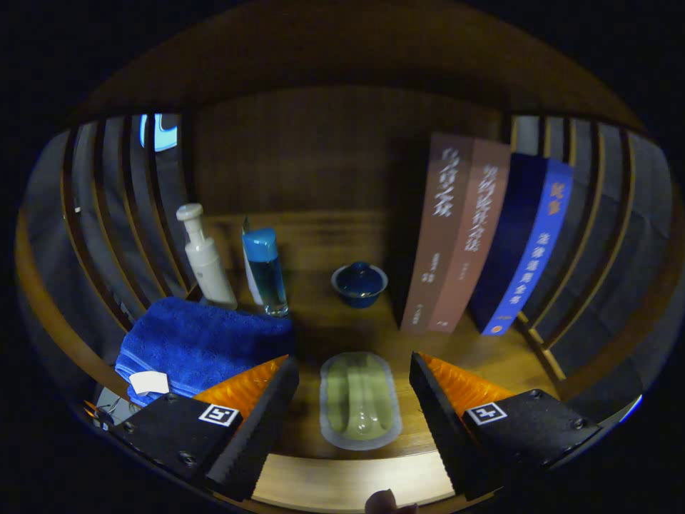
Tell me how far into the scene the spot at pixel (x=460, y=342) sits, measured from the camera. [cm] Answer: around 26.1 cm
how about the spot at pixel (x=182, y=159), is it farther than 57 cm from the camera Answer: no
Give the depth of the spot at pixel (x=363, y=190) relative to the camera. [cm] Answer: around 34.1 cm
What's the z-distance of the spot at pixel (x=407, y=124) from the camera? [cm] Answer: around 28.0 cm
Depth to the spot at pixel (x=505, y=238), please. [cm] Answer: around 22.9 cm
